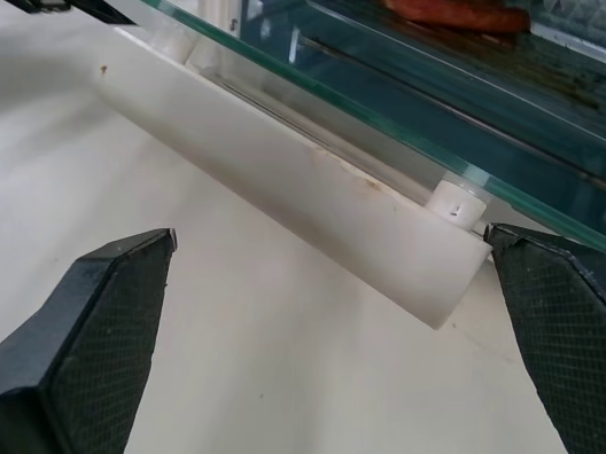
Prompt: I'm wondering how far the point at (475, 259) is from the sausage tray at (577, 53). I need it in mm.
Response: 324 mm

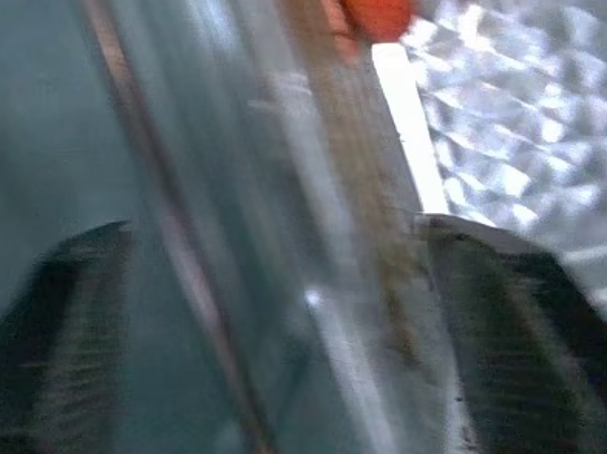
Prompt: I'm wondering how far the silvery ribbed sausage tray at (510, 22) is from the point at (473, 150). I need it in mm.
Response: 53 mm

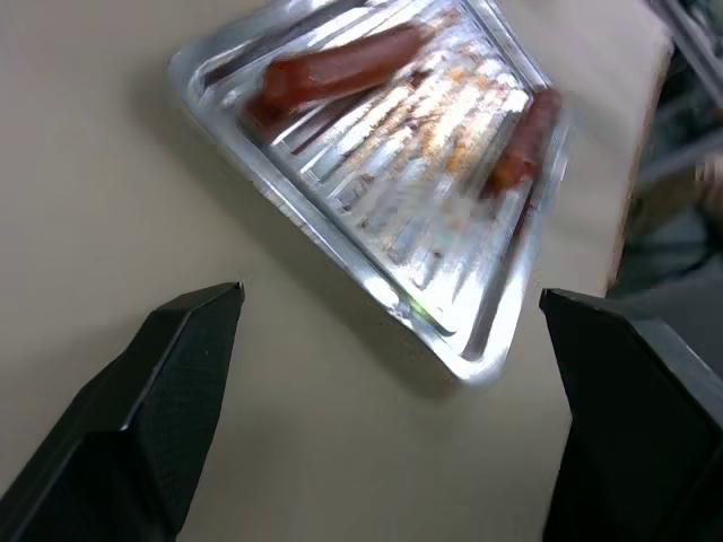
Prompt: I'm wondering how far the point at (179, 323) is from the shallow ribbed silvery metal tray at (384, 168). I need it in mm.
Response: 126 mm

